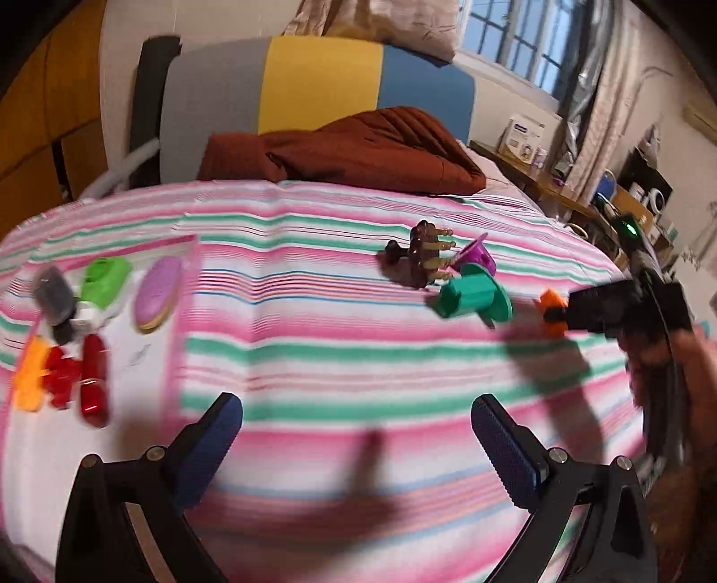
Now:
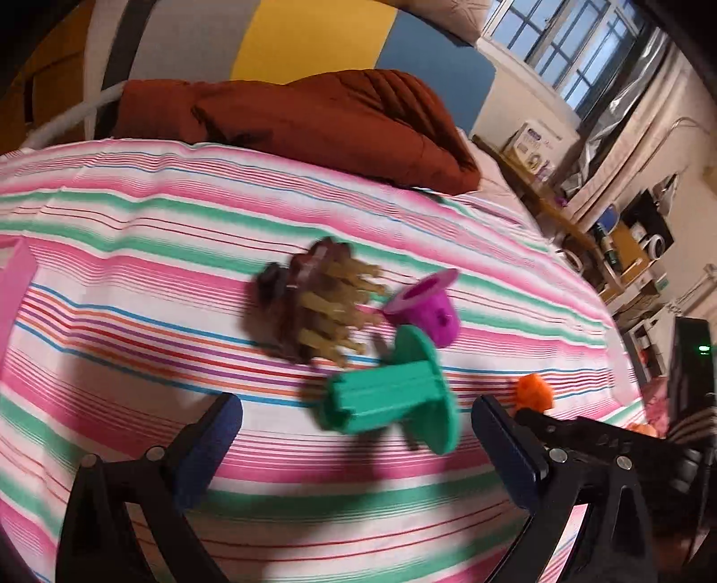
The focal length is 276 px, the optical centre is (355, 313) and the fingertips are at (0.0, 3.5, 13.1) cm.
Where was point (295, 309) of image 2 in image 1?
[422, 250]
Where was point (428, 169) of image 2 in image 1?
[449, 180]
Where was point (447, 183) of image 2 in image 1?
[463, 188]
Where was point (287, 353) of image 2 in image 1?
[414, 282]
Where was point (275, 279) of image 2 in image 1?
[395, 248]
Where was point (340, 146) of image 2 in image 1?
[390, 174]
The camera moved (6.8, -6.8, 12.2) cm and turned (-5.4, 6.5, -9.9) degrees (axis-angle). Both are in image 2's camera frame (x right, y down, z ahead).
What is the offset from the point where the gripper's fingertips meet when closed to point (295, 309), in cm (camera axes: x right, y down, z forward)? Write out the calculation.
In image 1: (422, 250)
Lens distortion: small
With the camera's turn undone = (422, 250) rotated by (5.4, -6.5, 9.9) degrees = (403, 234)
Disparity in x = 403 - 295 = 108 px
Pixels from centre = 403 - 355 = 48 px
Depth = (focal length · move right - pixels from centre · move ahead) / disparity = (276 · 6.8 - 48 · 12.2) / 108 = (1876.8 - 585.6) / 108 = 1291.2 / 108 = 12.0 cm
Right of the camera = (x - centre x) · depth / focal length = (295 - 355) · 12.0 / 276 = -2.6 cm
Down from the camera = (y - centre y) · depth / focal length = (309 - 313) · 12.0 / 276 = -0.2 cm
Offset = (right, down, depth) - fingertips = (-2.6, -0.2, 12.0) - (0.0, 3.5, 13.1) = (-2.6, -3.7, -1.1) cm
Between the fingers? no
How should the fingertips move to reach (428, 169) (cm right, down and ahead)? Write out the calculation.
In image 1: (449, 180)
Lens distortion: too large to triangulate
Estimated depth ≈ 27.2 cm
Right of the camera ≈ 8.1 cm
Down from the camera ≈ -16.2 cm
Offset = (right, down, depth) - fingertips = (8.1, -16.2, 27.2) - (0.0, 3.5, 13.1) = (8.1, -19.7, 14.1) cm
Between the fingers? no
